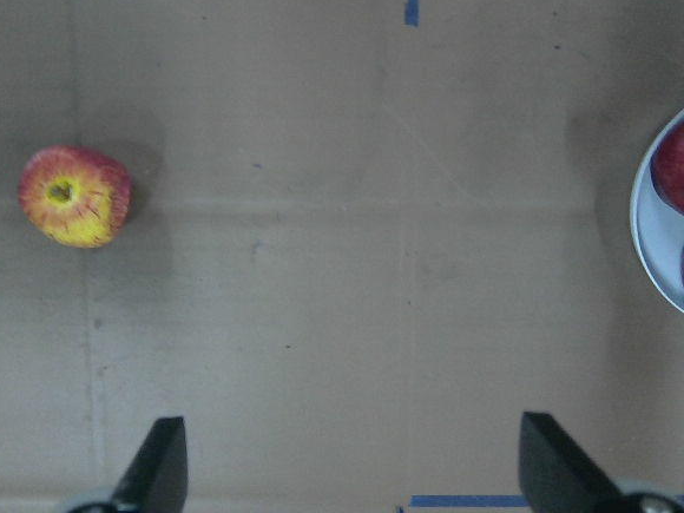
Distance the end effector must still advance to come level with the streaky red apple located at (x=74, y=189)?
Roughly 19.4cm.
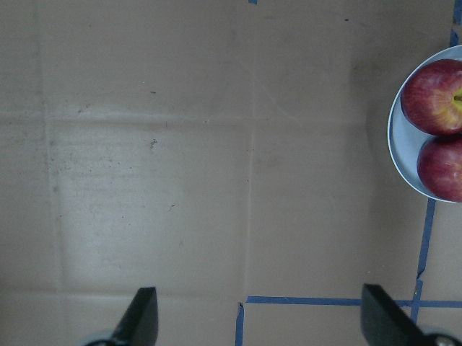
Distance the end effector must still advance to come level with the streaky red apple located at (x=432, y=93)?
Roughly 18.2cm.
